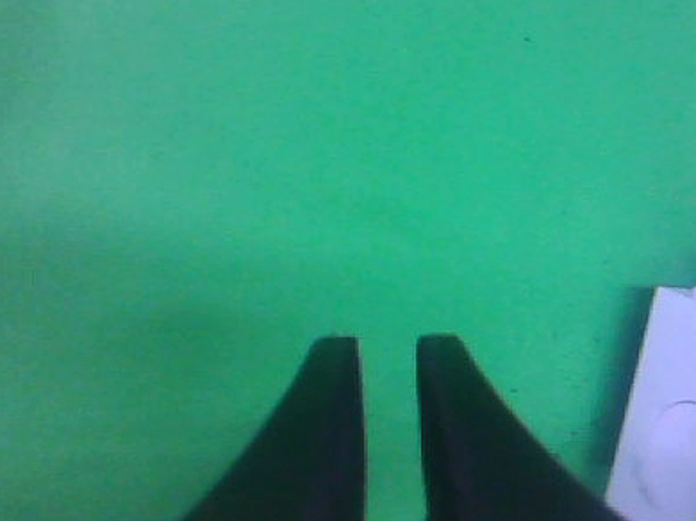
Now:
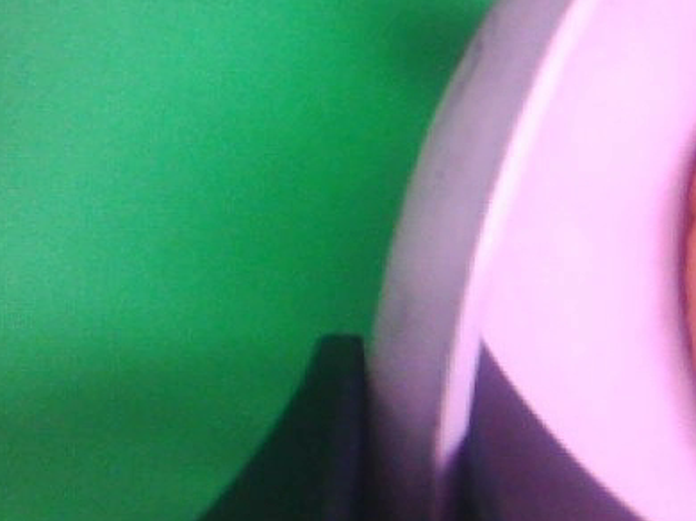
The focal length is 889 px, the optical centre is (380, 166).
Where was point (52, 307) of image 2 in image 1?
[156, 97]
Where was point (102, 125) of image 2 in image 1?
out of view
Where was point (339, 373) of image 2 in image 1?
on the gripper
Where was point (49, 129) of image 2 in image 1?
out of view
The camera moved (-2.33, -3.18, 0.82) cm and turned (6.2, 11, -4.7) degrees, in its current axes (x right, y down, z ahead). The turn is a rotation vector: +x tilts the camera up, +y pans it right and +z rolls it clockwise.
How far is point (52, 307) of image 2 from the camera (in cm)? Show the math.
Match in image 1: (156, 97)
Lens distortion: small
Corrected for the turn = (156, 97) rotated by (-6.2, -11, 4.7) degrees = (-33, 165)
Disparity in y = 165 - 307 = -142 px
Pixels from centre = 165 - 166 = -1 px
Depth = (focal length · move down - pixels from centre · move ahead) / disparity = (889 · (-3.18) - (-1) · 0.82) / (-142) = (-2827.02 - (-0.82)) / (-142) = -2826.2 / (-142) = 19.9 cm
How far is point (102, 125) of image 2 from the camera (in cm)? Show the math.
Match in image 1: out of view, so can't triangulate
Depth by eye ≈ 20.4 cm
